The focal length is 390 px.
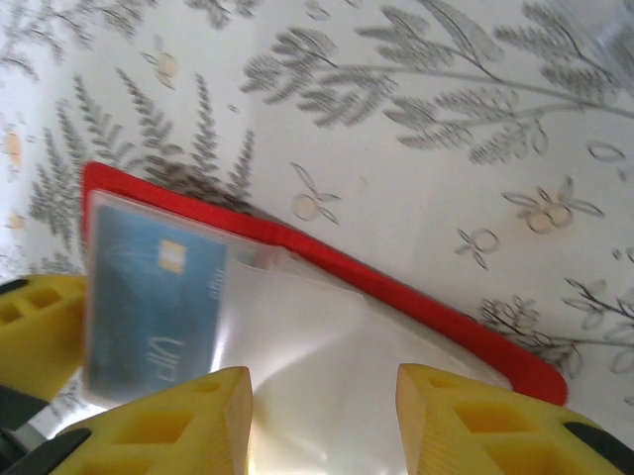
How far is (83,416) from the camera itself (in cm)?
22.4

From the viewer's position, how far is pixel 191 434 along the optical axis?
6.2 centimetres

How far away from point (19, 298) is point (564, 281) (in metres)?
0.18

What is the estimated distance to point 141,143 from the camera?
151 mm

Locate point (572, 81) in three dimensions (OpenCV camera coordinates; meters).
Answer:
(0.053, -0.033, 0.080)

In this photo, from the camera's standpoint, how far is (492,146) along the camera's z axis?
0.296ft

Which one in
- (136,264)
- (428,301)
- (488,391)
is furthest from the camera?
(136,264)

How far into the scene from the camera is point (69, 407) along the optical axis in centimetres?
23.2

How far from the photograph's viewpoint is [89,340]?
15.3cm

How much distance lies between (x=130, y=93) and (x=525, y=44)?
0.14 m

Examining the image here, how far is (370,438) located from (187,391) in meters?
0.07

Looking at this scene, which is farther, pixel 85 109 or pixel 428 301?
pixel 85 109

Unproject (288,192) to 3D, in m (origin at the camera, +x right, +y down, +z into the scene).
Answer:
(-0.010, -0.014, 0.121)

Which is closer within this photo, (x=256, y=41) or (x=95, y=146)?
(x=256, y=41)

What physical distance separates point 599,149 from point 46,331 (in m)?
0.19

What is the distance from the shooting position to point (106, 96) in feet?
0.51

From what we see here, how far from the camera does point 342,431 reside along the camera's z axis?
0.12m
